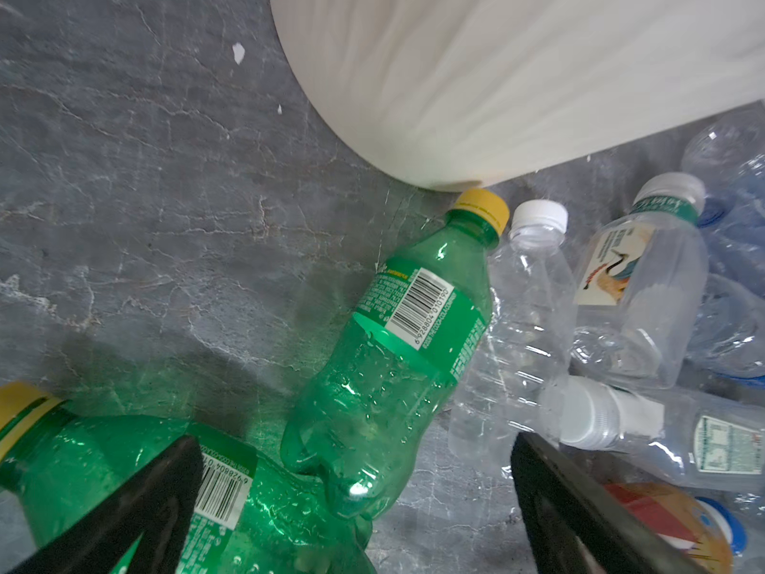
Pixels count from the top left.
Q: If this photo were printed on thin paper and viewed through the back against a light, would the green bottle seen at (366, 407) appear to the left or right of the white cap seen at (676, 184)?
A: Right.
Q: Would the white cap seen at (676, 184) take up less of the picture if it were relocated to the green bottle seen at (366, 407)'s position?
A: No.
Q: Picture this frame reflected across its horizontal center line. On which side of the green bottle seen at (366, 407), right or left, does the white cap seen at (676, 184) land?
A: Right.
